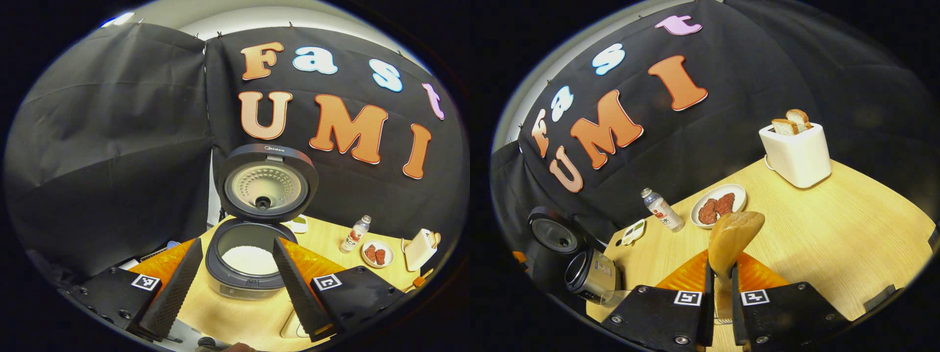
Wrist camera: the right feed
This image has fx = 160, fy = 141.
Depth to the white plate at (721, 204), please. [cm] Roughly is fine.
51
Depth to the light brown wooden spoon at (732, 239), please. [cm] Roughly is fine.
9
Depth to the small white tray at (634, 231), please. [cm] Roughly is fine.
70
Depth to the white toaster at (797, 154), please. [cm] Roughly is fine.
31
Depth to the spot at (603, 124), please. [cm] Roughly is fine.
61
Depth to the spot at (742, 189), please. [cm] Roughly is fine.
50
